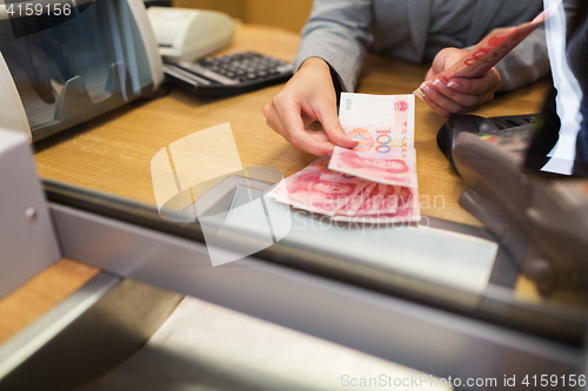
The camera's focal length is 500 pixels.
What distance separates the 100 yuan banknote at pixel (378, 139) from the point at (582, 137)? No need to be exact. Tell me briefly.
The 100 yuan banknote at pixel (378, 139) and the point at (582, 137) are 20 cm apart.
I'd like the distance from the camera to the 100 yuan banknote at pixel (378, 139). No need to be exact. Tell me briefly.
Looking through the camera, the 100 yuan banknote at pixel (378, 139) is about 57 cm away.
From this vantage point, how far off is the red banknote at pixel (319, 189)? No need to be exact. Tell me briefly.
Along the camera's viewing axis, the red banknote at pixel (319, 189) is 52 cm out.
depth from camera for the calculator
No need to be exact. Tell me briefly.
From the lens, the calculator is about 81 cm away.
